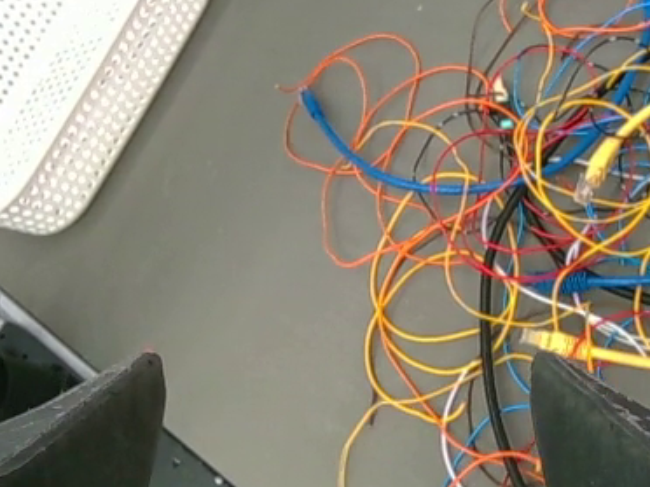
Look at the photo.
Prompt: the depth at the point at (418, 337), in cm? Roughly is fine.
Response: 44 centimetres

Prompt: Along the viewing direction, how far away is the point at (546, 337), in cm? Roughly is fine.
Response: 39 centimetres

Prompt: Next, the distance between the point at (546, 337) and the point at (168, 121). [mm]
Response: 396 millimetres

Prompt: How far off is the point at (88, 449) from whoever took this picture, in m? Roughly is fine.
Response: 0.11 metres

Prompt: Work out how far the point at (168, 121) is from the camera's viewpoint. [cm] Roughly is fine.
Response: 63 centimetres

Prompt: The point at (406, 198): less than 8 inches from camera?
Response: No

